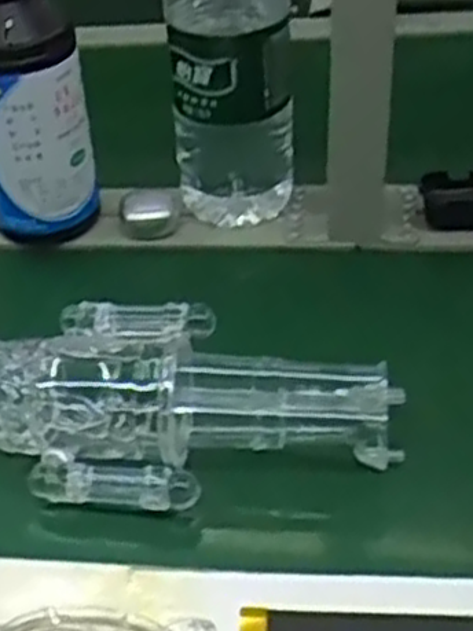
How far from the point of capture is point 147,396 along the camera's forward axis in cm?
56.1

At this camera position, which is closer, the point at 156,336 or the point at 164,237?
the point at 156,336

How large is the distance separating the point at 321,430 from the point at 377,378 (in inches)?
1.76

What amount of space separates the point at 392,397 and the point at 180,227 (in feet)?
0.923

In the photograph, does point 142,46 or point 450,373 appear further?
point 450,373

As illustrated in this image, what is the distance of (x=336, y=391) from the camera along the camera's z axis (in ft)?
1.934

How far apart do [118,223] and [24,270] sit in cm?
8.4

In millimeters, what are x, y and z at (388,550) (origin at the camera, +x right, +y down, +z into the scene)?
(215, 336, 1431)

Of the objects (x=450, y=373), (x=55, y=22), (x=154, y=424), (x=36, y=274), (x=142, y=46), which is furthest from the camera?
(x=450, y=373)

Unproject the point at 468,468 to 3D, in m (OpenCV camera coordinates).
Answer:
(0.306, 0.203, 1.341)

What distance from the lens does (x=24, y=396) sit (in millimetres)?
564

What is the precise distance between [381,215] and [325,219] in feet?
0.140

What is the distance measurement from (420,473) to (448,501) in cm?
5.4

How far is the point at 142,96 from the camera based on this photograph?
949 mm

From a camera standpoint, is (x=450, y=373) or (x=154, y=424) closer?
(x=154, y=424)

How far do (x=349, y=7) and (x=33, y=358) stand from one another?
0.313 meters

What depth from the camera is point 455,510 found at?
1.379m

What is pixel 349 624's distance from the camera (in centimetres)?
48.9

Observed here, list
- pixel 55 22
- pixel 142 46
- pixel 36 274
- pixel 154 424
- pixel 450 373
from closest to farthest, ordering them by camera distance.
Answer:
1. pixel 154 424
2. pixel 55 22
3. pixel 36 274
4. pixel 142 46
5. pixel 450 373

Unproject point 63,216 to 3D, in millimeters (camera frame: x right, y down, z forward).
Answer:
(-134, -77, 749)

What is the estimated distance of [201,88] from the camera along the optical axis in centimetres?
70.1

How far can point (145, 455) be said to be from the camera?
568 mm

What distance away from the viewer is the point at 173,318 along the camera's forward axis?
1.972 ft
